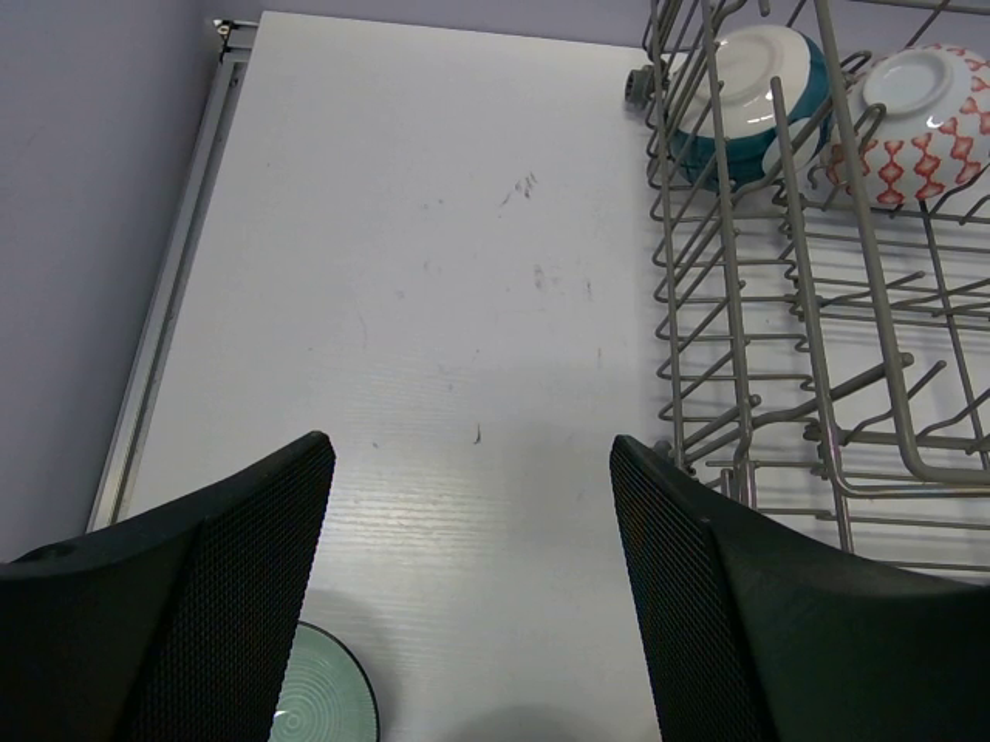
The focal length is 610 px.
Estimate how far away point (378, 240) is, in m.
0.470
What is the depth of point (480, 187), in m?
0.494
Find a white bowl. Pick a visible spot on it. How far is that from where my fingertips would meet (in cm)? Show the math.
Where the fingertips would meet: pixel (468, 447), depth ≈ 14.9 cm
White bowl: pixel (930, 147), depth ≈ 39.9 cm
Forward = object depth - fingertip depth = 39.9 - 14.9 = 25.0 cm
Right of the fingertips ≈ 29.8 cm
Down from the fingertips ≈ -17.0 cm
Total distance = √(forward² + right² + down²) = √(25.0² + 29.8² + (-17.0)²) = 42.5 cm
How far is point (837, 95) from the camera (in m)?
0.231
